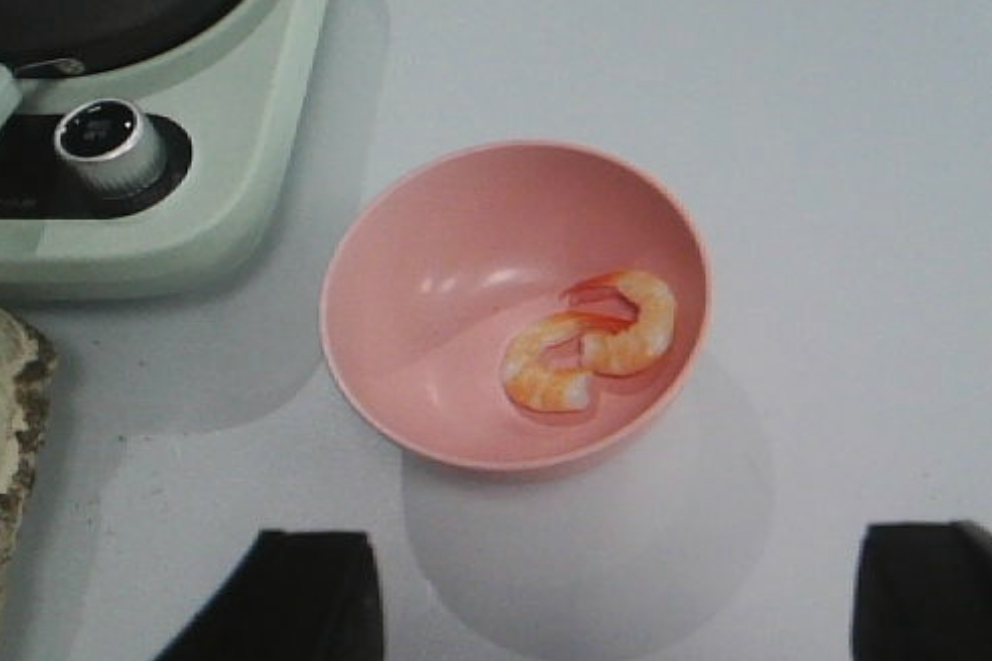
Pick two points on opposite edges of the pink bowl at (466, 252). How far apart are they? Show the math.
Physical size ≈ 13.1 cm
Edges: (321, 307), (708, 307)
Size in pixels = 708 − 321 = 387 px
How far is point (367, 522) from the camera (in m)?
0.36
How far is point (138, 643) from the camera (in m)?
0.34
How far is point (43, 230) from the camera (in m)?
0.36
